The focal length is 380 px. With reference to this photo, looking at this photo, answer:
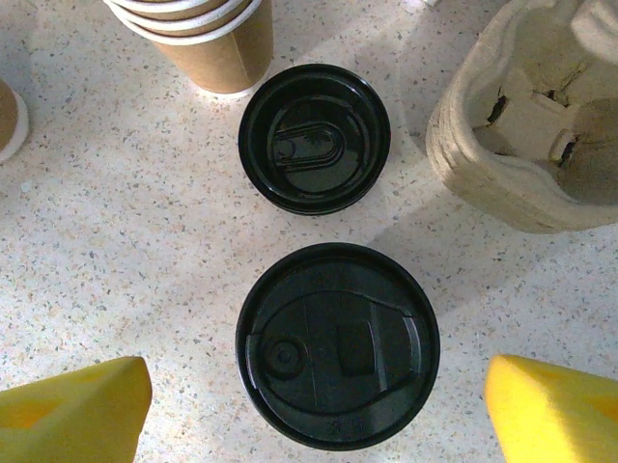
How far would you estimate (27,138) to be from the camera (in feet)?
0.91

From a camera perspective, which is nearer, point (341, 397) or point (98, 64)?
point (341, 397)

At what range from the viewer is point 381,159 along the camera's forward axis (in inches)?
8.59

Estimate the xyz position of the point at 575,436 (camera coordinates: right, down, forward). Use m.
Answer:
(0.045, 0.034, 0.063)

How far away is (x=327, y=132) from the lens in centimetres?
23.9

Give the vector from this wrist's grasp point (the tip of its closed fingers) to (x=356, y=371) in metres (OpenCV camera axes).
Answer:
(0.017, 0.020, 0.057)

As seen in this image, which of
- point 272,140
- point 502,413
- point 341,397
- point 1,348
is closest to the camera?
point 502,413

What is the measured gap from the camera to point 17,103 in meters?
0.27

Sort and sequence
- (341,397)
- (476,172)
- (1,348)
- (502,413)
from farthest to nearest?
(1,348), (476,172), (341,397), (502,413)

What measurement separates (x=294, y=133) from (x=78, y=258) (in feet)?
0.58

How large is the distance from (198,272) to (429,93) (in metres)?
0.21

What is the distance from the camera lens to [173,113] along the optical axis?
27.4 centimetres

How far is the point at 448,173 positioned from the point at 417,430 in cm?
16.6

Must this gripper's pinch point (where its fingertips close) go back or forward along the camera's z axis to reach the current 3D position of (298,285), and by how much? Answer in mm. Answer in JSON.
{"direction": "forward", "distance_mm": 62}

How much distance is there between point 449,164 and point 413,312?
0.290ft

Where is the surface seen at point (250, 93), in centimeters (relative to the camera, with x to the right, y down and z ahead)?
(-4.3, -10.3, 27.2)

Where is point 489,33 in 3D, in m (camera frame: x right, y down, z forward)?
(0.086, -0.098, 0.181)

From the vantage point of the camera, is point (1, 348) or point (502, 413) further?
point (1, 348)

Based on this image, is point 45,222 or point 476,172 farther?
point 45,222

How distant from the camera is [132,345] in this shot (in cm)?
25.8

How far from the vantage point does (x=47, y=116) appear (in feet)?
0.91

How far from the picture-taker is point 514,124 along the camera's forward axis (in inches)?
8.38

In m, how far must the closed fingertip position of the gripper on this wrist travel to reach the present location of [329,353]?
0.06

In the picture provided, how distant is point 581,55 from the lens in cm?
19.0

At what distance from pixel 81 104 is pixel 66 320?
0.519 ft

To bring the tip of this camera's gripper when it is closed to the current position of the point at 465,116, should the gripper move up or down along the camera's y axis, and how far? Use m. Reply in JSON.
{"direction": "up", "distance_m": 0.091}

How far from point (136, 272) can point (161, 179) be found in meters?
0.07
